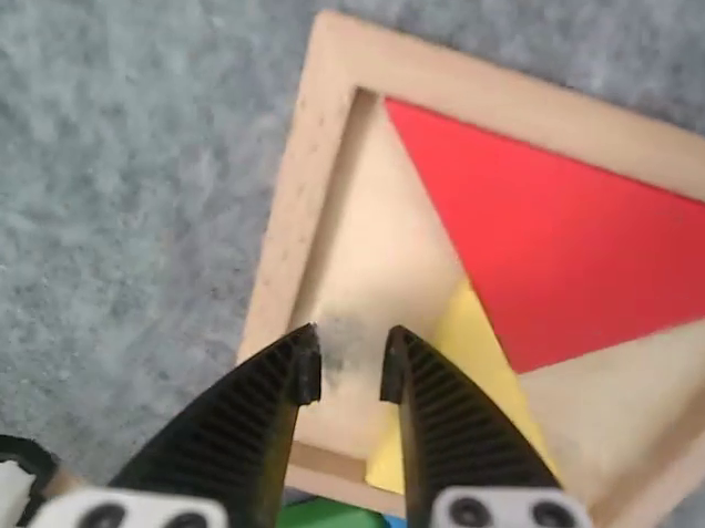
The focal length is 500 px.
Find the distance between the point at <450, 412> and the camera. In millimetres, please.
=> 97mm.
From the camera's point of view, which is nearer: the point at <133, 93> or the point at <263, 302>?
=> The point at <133, 93>.
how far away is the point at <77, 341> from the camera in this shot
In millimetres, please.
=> 142mm.
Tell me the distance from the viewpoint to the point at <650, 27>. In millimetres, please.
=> 92mm.
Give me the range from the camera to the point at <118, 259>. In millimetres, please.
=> 125mm.
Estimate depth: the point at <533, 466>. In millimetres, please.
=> 84mm.
